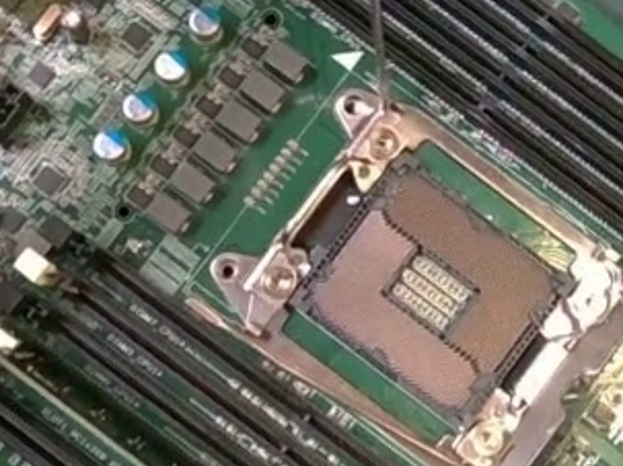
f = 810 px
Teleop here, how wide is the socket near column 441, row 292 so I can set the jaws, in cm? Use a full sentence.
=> Measured across, the socket near column 441, row 292 comes to 5.6 centimetres.
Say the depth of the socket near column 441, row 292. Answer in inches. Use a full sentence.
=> The estimated depth of the socket near column 441, row 292 from the camera is 8.8 inches.
